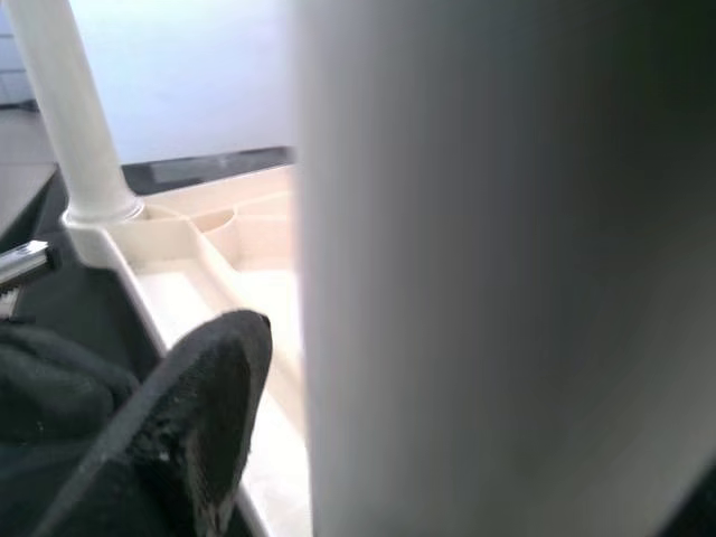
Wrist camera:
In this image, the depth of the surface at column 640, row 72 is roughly 66 millimetres.
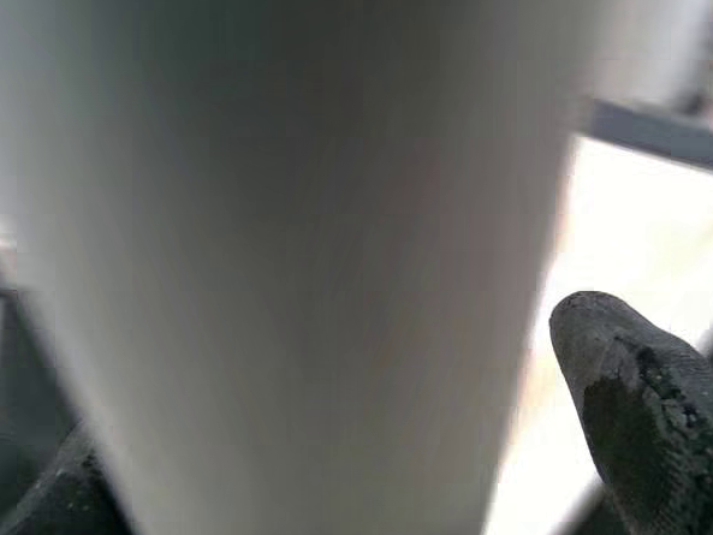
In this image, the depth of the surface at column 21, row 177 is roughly 41 millimetres.
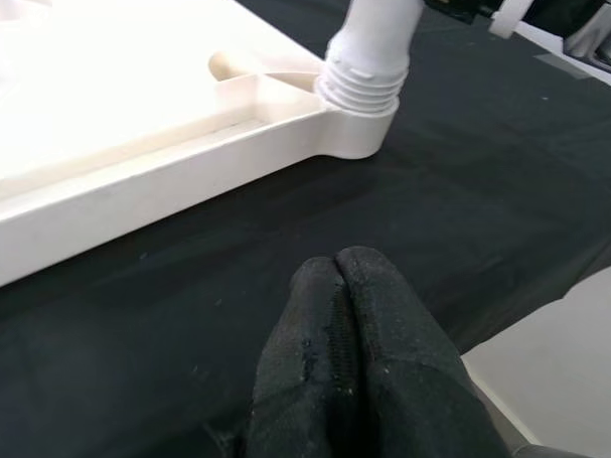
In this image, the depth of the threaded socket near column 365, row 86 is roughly 240 millimetres.
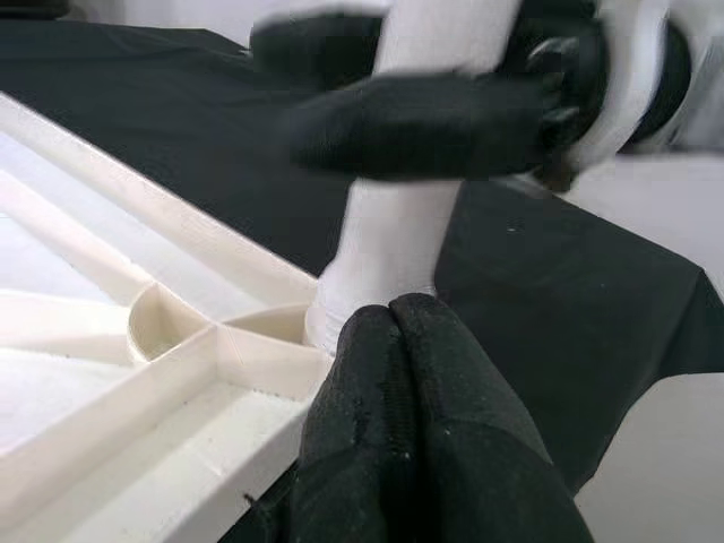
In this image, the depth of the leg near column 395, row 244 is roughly 174 millimetres.
